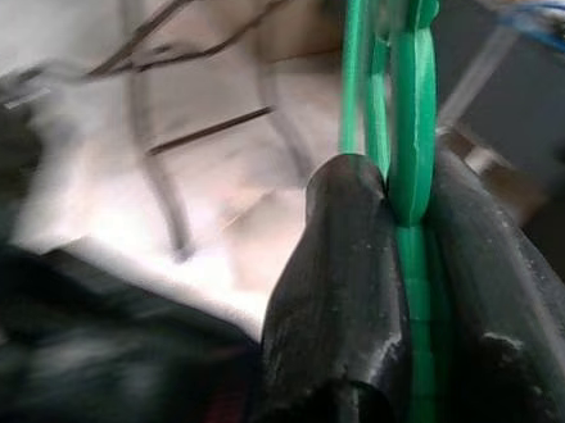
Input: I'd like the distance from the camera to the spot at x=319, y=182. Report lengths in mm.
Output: It's about 80 millimeters away.
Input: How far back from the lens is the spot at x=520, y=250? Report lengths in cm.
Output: I'd say 6.3 centimeters.
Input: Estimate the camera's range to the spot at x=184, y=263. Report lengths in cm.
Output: Roughly 98.0 centimeters.
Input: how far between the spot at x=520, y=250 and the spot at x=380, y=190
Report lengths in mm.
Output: Close to 21 millimeters.
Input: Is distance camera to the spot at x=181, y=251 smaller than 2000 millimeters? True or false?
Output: true
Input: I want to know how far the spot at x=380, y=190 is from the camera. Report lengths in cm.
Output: I'd estimate 7.4 centimeters.
